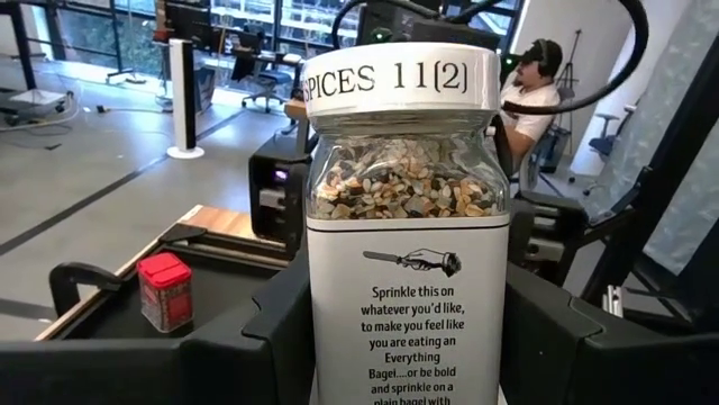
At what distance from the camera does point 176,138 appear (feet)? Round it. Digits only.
12

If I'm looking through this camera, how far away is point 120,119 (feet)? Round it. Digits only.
13

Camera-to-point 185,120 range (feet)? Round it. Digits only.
11

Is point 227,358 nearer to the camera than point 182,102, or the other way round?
point 227,358

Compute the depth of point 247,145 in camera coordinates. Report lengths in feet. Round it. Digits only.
13

